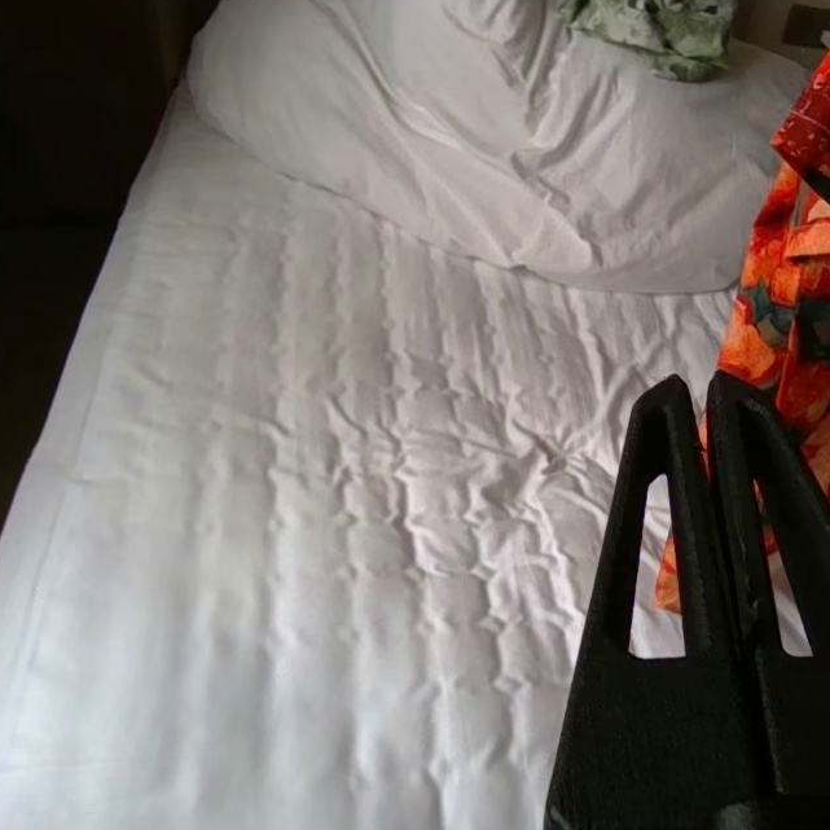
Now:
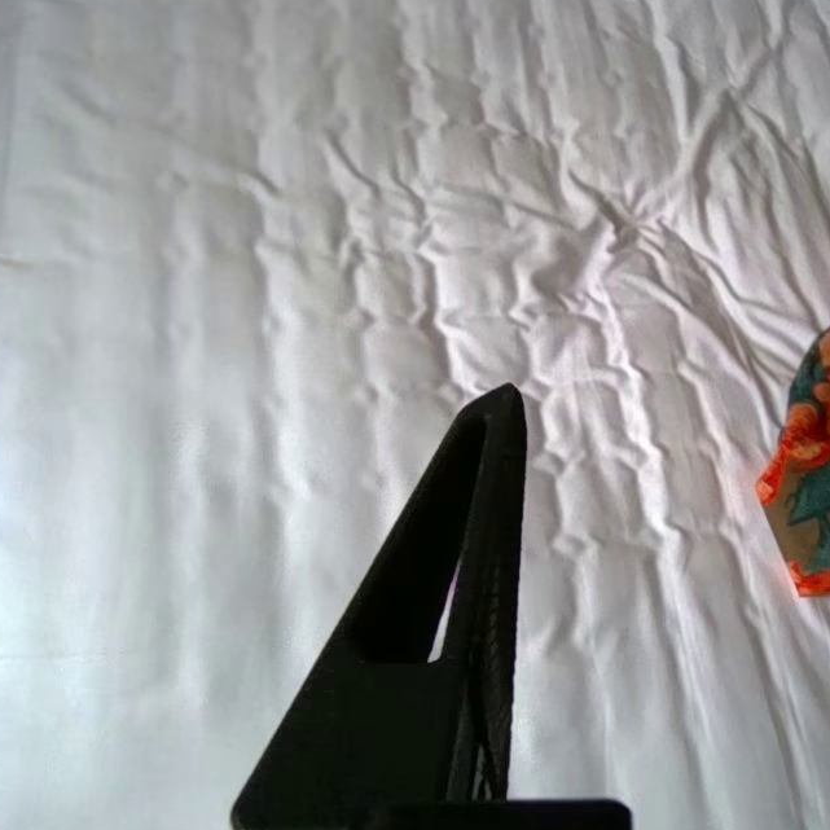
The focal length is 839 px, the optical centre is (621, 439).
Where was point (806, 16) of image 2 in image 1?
[693, 317]
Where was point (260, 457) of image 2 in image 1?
[260, 618]
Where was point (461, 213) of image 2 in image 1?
[428, 447]
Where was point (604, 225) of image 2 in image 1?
[539, 456]
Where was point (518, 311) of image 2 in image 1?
[471, 515]
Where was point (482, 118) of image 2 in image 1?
[447, 385]
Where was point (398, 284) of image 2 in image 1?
[377, 496]
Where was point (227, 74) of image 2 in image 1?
[258, 357]
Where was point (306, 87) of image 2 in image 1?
[316, 366]
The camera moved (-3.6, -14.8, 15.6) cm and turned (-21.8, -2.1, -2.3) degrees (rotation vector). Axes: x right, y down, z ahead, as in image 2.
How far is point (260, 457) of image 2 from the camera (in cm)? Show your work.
Match in image 1: (260, 618)
Lens distortion: small
Without the rotation = (260, 618) rotated by (21.8, 2.1, 2.3) degrees = (297, 281)
Parallax in y = 281 − 457 = -176 px
Pixels from centre = 281 − 439 = -158 px
Depth = (focal length × move down − pixels from centre × move ahead) / parallax = (839 × (-14.8) − (-158) × 15.6) / (-176) = (-12417.2 − (-2464.8)) / (-176) = -9952.4 / (-176) = 56.5 cm
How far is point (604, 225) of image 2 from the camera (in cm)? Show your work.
Match in image 1: (539, 456)
Lens distortion: small
Without the rotation = (539, 456) rotated by (21.8, 2.1, 2.3) degrees = (572, 120)
Parallax in y = 120 − 225 = -105 px
Pixels from centre = 120 − 439 = -319 px
Depth = (focal length × move down − pixels from centre × move ahead) / parallax = (839 × (-14.8) − (-319) × 15.6) / (-105) = (-12417.2 − (-4976.4)) / (-105) = -7440.8 / (-105) = 70.9 cm
